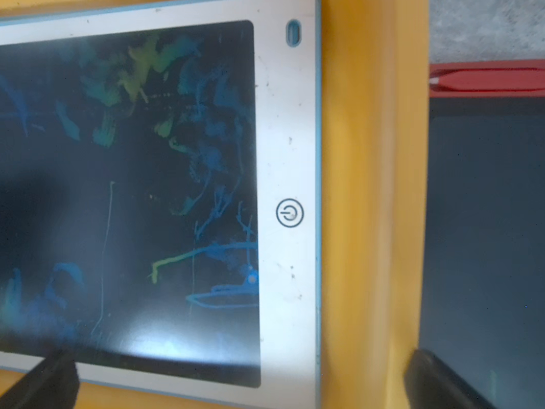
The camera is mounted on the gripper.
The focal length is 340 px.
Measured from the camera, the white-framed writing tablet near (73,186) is 157 millimetres away.
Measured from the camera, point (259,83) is 137 millimetres away.
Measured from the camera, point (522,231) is 163 millimetres away.
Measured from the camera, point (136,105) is 145 millimetres away.
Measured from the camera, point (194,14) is 133 millimetres away.
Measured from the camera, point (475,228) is 166 millimetres away.
